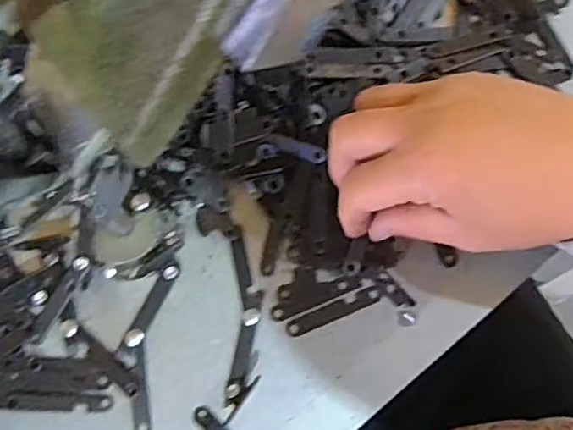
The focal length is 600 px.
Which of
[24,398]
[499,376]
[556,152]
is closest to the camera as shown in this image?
[556,152]

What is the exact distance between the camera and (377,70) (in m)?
0.324

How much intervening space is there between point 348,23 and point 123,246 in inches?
6.65

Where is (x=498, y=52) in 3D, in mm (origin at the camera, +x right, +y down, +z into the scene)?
(118, -91, 336)

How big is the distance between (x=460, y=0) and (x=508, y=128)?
142 mm

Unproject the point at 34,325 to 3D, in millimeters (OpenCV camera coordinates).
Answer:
(-128, 56, 306)

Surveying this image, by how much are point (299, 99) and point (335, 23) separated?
0.155ft

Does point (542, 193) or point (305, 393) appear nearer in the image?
point (542, 193)

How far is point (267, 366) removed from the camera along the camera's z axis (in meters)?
0.304

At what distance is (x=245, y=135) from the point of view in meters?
0.323

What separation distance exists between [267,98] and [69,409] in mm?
188

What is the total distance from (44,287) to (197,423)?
0.104m

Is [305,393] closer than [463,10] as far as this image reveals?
Yes

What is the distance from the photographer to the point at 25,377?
0.988ft

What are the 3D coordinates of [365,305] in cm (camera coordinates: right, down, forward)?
(4.1, 4.7, 31.1)

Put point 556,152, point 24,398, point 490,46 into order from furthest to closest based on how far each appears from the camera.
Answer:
point 490,46 → point 24,398 → point 556,152

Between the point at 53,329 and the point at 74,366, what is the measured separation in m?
0.021

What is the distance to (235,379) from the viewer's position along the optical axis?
30.1 centimetres

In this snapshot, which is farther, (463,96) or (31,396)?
(31,396)

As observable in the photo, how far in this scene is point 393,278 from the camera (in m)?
0.312

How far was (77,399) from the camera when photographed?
0.985 ft

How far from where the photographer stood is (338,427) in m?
0.298

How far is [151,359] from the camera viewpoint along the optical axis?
0.304 meters
